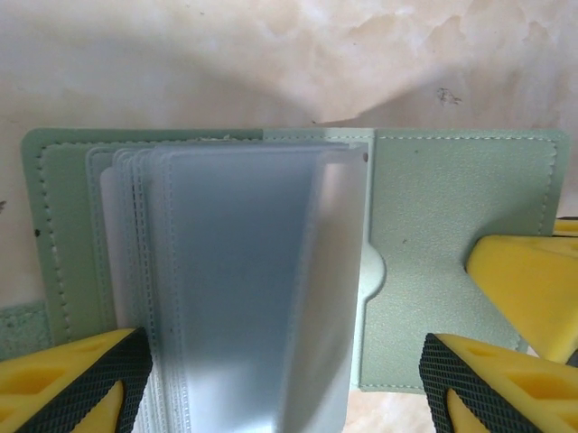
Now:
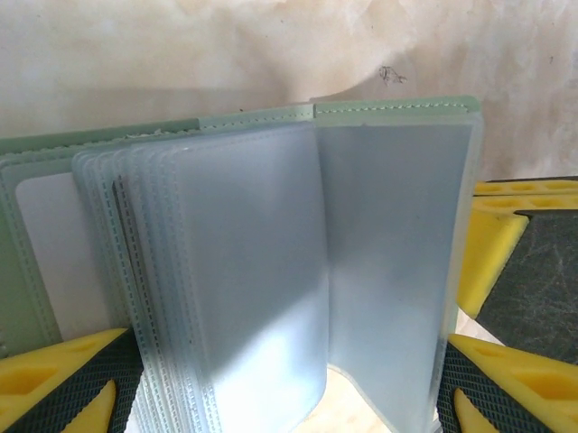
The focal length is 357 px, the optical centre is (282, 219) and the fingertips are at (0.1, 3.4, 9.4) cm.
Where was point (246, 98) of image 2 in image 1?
[318, 112]
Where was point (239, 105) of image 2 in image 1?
[313, 117]
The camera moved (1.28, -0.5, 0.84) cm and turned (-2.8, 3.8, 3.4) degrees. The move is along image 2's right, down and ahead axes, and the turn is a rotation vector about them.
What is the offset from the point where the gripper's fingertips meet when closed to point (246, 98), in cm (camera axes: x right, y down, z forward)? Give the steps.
Match in image 1: (318, 112)
Lens distortion: small
Corrected for the turn = (318, 112) rotated by (2.8, -3.8, -3.4) degrees = (288, 92)
Parallax in x = 288 − 246 = 42 px
Pixels from centre = 288 − 282 = 6 px
Depth = (focal length × move right − pixels from centre × move ahead) / parallax = (357 × 1.28 − 6 × 0.84) / 42 = (456.96 − 5.04) / 42 = 451.92 / 42 = 10.8 cm
Right of the camera = (x − centre x) × depth / focal length = (246 − 282) × 10.8 / 357 = -1.1 cm
Down from the camera = (y − centre y) × depth / focal length = (98 − 219) × 10.8 / 357 = -3.7 cm
Offset = (right, down, depth) − fingertips = (-1.1, -3.7, 10.8) − (0.1, 3.4, 9.4) = (-1.2, -7.1, 1.4) cm
Is that point where the fingertips would close? no
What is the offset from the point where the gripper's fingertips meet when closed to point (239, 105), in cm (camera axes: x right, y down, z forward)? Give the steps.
Match in image 1: (313, 117)
Lens distortion: small
Corrected for the turn = (313, 117) rotated by (2.8, -3.8, -3.4) degrees = (283, 97)
Parallax in x = 283 − 239 = 44 px
Pixels from centre = 283 − 282 = 1 px
Depth = (focal length × move right − pixels from centre × move ahead) / parallax = (357 × 1.28 − 1 × 0.84) / 44 = (456.96 − 0.84) / 44 = 456.12 / 44 = 10.4 cm
Right of the camera = (x − centre x) × depth / focal length = (239 − 282) × 10.4 / 357 = -1.3 cm
Down from the camera = (y − centre y) × depth / focal length = (105 − 219) × 10.4 / 357 = -3.3 cm
Offset = (right, down, depth) − fingertips = (-1.3, -3.3, 10.4) − (0.1, 3.4, 9.4) = (-1.4, -6.7, 1.0) cm
Is that point where the fingertips would close? no
